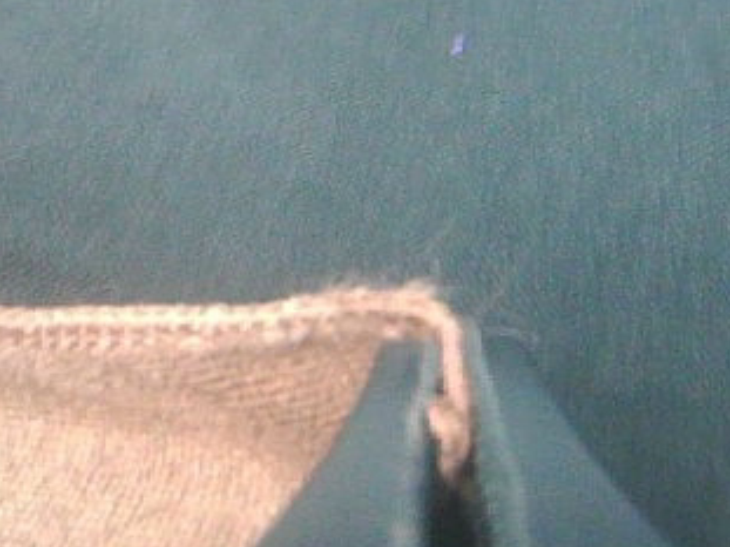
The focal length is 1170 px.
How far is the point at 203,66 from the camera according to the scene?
0.292m

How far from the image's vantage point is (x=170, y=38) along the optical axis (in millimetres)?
297

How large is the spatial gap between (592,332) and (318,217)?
0.218 ft

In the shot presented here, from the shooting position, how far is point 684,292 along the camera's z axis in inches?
9.92

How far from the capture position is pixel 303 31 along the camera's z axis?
295mm

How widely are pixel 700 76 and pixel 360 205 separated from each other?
3.55 inches

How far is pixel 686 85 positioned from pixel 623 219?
0.043 metres

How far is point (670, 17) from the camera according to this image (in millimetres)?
290

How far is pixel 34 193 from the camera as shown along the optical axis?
27.6 cm

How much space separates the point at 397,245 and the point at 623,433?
0.063 metres

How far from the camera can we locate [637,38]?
0.287 metres

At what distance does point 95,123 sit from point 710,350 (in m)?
0.152

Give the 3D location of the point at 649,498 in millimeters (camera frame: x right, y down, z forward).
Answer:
(55, 43, 232)

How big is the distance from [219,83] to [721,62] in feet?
0.408

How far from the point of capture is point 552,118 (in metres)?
0.277

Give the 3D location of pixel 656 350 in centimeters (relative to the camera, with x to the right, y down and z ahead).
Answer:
(6.1, 1.6, 24.6)

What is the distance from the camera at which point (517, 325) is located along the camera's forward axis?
0.251 meters

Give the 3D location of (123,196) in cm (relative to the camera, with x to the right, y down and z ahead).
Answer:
(-5.5, -1.8, 27.4)
